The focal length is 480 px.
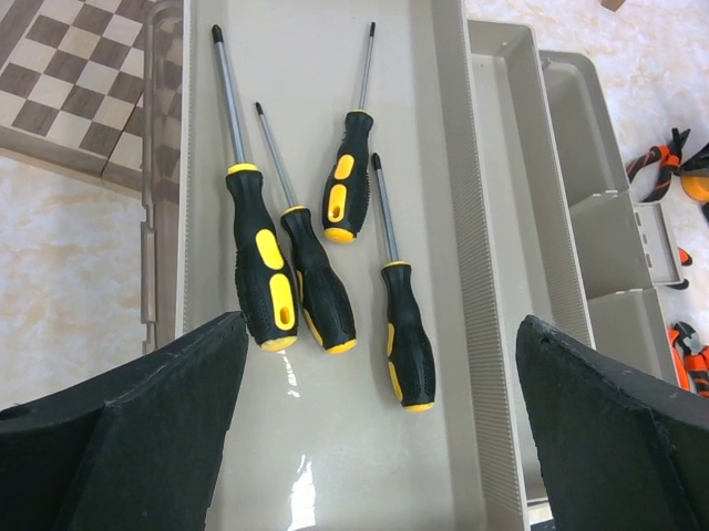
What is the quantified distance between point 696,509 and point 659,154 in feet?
2.256

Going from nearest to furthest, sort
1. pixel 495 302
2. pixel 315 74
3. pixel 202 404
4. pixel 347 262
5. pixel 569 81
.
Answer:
pixel 202 404
pixel 495 302
pixel 347 262
pixel 315 74
pixel 569 81

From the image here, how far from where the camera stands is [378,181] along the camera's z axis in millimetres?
293

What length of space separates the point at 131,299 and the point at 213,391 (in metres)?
0.369

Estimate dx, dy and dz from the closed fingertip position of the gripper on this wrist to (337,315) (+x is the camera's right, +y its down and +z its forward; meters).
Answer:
(-0.016, 0.007, 0.102)

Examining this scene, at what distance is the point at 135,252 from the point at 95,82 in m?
0.174

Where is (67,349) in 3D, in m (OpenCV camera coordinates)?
(-0.253, 0.074, 0.430)

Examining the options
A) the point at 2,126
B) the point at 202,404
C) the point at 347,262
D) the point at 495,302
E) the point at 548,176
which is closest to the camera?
the point at 202,404

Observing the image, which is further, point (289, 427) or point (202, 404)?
point (289, 427)

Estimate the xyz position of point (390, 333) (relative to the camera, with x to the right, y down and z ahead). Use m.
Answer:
(0.020, 0.038, 0.266)

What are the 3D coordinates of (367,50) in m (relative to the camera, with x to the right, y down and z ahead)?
(0.009, -0.143, 0.317)

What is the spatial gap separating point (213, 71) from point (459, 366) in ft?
0.748

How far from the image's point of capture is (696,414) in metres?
0.071

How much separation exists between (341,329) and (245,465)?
0.278 ft

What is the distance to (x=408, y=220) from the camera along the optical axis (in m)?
0.296

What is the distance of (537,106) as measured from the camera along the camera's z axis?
1.296ft

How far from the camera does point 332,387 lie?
263 mm

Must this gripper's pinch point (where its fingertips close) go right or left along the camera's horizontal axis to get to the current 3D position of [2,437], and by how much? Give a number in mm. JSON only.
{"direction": "left", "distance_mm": 48}

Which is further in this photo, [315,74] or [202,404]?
[315,74]

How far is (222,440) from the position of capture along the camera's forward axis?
0.131m

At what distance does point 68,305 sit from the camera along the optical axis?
1.442ft

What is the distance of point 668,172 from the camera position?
2.016 feet

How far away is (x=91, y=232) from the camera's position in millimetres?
460

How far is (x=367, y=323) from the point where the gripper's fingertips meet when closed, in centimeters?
12.6

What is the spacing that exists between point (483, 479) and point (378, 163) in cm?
19.6

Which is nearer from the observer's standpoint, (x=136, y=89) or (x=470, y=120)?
(x=470, y=120)

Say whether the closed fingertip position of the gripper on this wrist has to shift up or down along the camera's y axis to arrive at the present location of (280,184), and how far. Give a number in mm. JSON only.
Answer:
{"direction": "up", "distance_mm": 67}
